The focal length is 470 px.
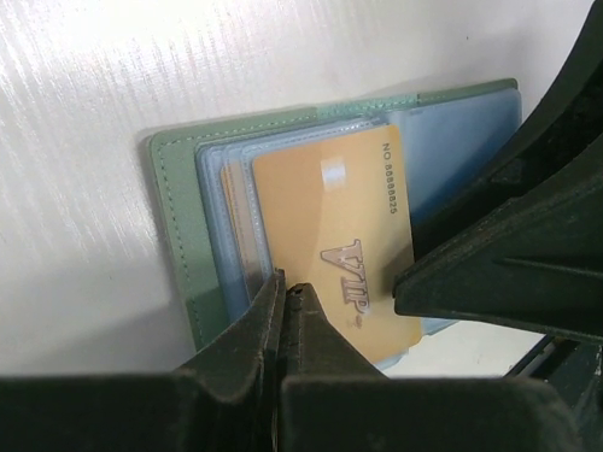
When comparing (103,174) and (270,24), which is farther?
(270,24)

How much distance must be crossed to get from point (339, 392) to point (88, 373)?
0.124 meters

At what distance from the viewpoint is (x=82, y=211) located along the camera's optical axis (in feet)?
0.420

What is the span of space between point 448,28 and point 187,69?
116 mm

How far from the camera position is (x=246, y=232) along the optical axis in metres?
0.144

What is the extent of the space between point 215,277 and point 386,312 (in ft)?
0.215

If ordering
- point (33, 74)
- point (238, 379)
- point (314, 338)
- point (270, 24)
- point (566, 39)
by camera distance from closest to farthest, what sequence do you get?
1. point (238, 379)
2. point (314, 338)
3. point (33, 74)
4. point (270, 24)
5. point (566, 39)

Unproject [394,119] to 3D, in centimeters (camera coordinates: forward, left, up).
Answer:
(16.7, -3.3, 3.7)

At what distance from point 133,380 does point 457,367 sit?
0.743 feet

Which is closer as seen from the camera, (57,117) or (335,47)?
(57,117)

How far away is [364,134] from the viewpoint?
0.509ft

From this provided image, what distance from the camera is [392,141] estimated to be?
6.28 inches

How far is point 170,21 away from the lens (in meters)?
0.134

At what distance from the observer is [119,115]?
13.0cm

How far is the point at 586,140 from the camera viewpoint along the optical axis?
0.162 m

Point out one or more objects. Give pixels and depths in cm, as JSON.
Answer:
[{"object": "golden-tan card", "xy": [331, 218], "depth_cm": 15.5}, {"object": "card holder", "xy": [174, 205], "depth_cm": 13.7}]

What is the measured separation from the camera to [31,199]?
12.1cm

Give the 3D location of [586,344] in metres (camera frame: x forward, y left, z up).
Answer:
(0.314, -0.195, -0.081)
